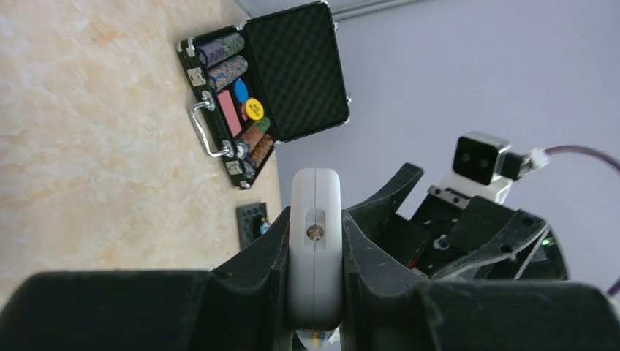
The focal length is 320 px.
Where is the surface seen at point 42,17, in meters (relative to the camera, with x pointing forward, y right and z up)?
(0.328, -0.287, 0.166)

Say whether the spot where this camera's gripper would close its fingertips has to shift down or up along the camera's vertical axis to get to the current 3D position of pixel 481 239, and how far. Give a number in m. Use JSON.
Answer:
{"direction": "down", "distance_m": 0.034}

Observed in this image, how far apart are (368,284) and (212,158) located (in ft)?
1.886

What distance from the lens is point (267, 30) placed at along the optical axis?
0.714 meters

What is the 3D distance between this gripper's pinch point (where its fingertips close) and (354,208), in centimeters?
12.5

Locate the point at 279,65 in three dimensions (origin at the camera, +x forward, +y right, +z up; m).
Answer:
(0.754, -0.085, 0.263)

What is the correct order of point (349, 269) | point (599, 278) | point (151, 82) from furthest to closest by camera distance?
point (599, 278), point (151, 82), point (349, 269)

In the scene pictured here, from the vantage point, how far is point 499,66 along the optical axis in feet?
2.711

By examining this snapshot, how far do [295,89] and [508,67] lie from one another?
56.3cm

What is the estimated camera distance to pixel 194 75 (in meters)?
0.536

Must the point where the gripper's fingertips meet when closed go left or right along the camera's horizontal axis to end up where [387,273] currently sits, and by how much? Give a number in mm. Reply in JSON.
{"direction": "right", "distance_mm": 18}

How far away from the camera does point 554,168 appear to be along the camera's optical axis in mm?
792

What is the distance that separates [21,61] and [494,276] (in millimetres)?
470

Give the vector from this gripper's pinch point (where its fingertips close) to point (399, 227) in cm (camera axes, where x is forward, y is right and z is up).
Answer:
(15.3, 8.1, -3.1)

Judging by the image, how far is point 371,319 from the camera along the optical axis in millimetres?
62

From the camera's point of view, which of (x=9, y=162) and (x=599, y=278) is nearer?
(x=9, y=162)

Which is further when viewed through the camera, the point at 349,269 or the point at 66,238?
the point at 66,238

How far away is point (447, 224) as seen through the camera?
299mm

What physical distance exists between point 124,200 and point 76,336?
16.97 inches

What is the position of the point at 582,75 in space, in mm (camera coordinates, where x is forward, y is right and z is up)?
(780, 667, 250)

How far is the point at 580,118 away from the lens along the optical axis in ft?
2.556

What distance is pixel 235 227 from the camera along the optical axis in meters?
0.651

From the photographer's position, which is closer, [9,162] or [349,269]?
[349,269]

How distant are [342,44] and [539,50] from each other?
20.38 inches

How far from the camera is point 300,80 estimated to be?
0.778 m

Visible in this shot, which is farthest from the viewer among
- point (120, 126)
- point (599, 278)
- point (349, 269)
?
point (599, 278)

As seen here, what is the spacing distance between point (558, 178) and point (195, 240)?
86.3 centimetres
